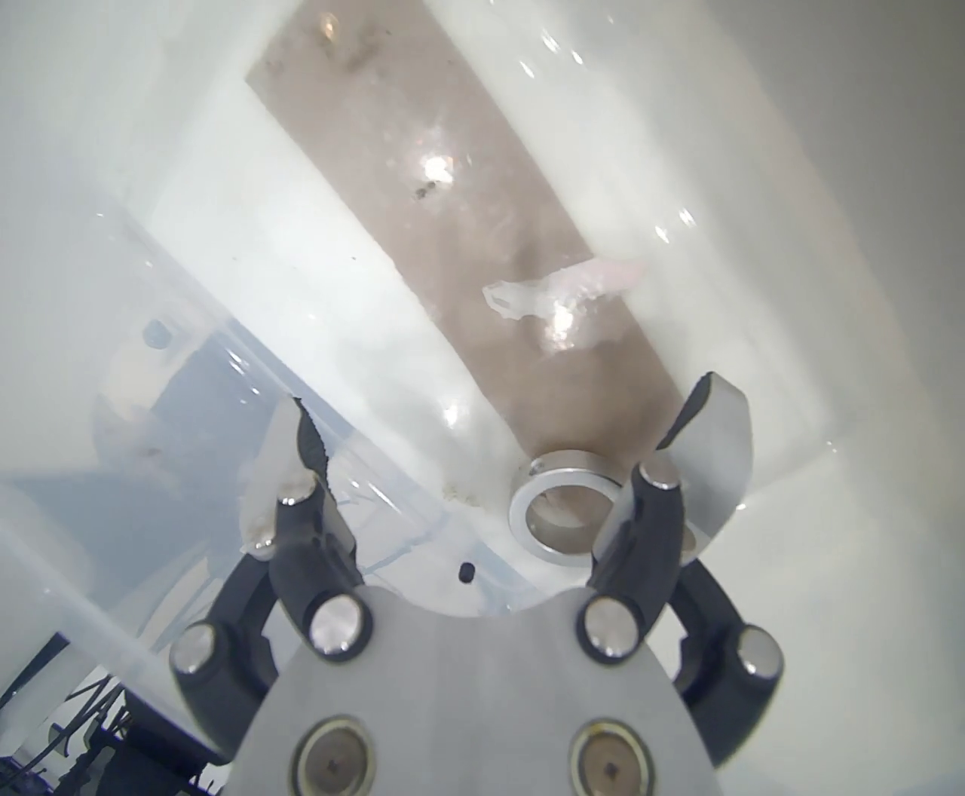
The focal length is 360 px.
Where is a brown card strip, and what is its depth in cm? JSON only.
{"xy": [366, 84], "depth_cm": 10.7}
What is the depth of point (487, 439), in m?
0.150
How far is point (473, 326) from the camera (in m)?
0.131
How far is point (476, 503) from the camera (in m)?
0.163
